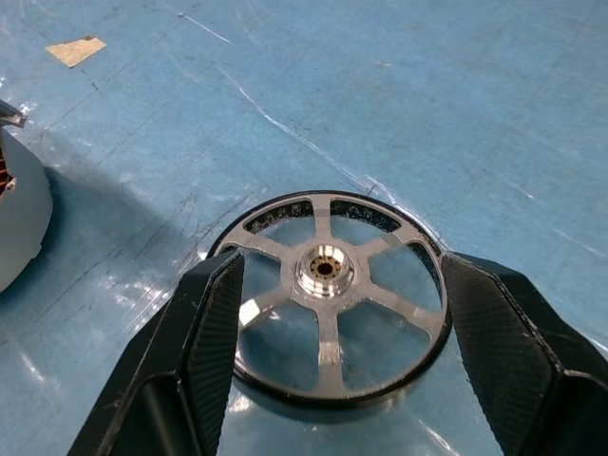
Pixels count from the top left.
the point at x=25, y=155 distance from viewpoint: 6 in
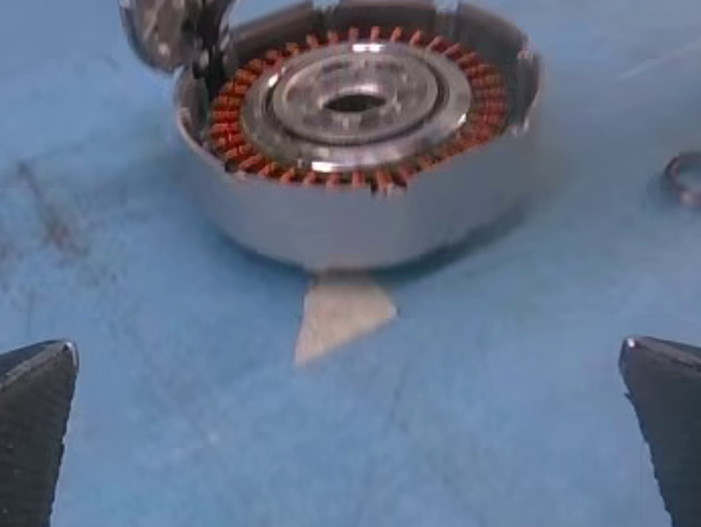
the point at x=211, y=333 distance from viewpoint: 8 in
